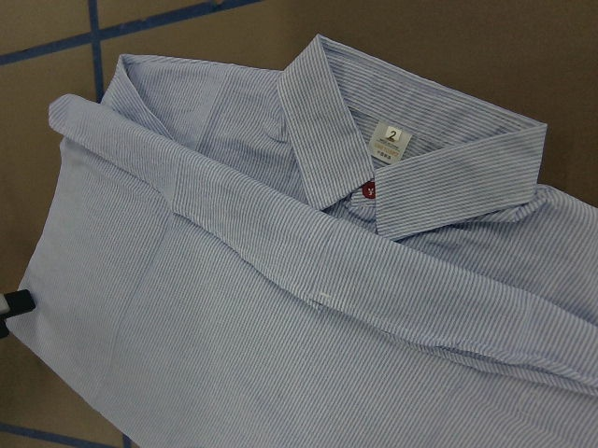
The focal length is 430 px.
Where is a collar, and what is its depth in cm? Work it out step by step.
Location: (480, 172)
Edge pixels: (284, 109), (522, 203)
Span in pixels = √((522 - 284)² + (203 - 109)²) = 256 px
Physical span ≈ 17.1 cm
Depth = focal length × physical span / span in pixels = 430 × 17.1 / 256 = 28.7 cm
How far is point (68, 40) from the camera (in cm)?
38.9
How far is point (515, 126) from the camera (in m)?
0.268
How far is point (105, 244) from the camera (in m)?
0.390
